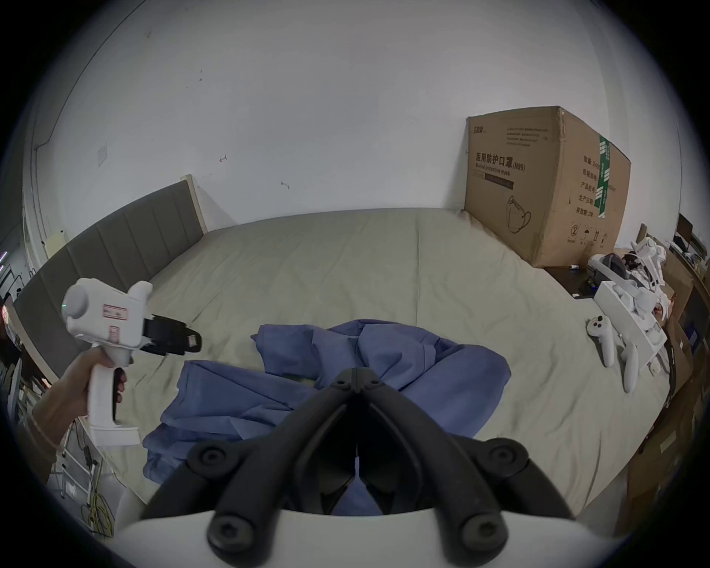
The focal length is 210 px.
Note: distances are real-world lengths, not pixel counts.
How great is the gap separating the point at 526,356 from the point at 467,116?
106.5cm

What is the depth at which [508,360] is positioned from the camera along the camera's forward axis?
0.27 m

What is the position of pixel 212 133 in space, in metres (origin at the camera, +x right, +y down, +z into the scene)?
(-0.758, -0.804, 0.756)

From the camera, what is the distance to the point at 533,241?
0.49m

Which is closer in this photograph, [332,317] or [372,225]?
[332,317]

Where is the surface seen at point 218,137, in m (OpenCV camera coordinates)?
(-0.721, -0.775, 0.774)

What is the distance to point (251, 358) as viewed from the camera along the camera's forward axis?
32.1 centimetres

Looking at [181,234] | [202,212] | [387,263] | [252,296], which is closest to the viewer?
[252,296]

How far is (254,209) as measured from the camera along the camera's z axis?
1.02 meters

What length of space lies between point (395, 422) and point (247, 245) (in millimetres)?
842

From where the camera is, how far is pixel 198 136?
74.9 centimetres

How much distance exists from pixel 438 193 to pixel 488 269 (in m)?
0.63

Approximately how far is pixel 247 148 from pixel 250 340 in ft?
3.24

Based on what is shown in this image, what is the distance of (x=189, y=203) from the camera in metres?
0.89

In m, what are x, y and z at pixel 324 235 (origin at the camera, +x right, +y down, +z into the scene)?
(-0.109, -0.175, 0.737)

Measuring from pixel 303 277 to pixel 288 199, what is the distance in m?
0.67

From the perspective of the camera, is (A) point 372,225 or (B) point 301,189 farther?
(B) point 301,189

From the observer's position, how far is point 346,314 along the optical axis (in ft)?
1.31

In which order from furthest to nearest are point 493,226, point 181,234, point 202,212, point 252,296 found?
point 202,212 > point 181,234 > point 493,226 > point 252,296

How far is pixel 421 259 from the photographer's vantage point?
0.55 metres

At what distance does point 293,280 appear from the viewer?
0.51 meters

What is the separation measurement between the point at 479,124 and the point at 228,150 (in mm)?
1228
